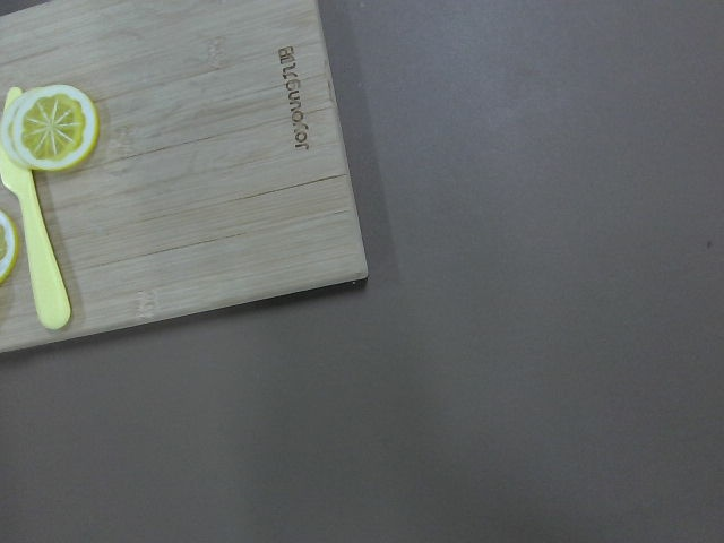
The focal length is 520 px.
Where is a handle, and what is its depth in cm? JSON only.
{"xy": [49, 289], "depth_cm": 34.2}
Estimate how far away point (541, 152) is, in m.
0.33
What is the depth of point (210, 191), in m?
0.34
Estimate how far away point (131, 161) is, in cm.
35.0
